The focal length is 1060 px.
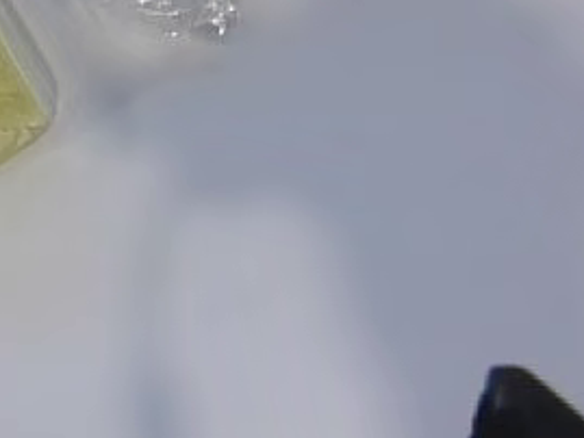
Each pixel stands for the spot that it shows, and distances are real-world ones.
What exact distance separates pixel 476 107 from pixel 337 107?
0.044m

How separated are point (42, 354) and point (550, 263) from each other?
0.167m

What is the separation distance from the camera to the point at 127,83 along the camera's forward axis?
35.3cm

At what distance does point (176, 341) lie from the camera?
34.9 centimetres

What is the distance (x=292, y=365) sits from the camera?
0.346 meters

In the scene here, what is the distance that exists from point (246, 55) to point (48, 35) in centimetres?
6.8

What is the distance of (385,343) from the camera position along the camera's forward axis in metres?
0.344

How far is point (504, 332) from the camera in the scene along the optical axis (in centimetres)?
34.1

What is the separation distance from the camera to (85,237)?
0.353m

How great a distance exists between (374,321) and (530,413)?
0.239 m

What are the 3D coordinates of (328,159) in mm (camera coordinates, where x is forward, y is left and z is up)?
(347, -12, 19)

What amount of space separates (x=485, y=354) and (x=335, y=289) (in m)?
0.051

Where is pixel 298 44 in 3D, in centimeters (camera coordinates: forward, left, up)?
(34.9, -0.2, 5.8)

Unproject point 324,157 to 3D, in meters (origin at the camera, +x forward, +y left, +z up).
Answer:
(0.347, -0.011, 0.020)

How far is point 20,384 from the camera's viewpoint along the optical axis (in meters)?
0.352

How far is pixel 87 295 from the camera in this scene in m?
0.352

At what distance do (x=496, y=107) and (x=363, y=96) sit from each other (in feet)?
0.138

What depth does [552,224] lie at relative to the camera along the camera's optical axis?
0.341 m
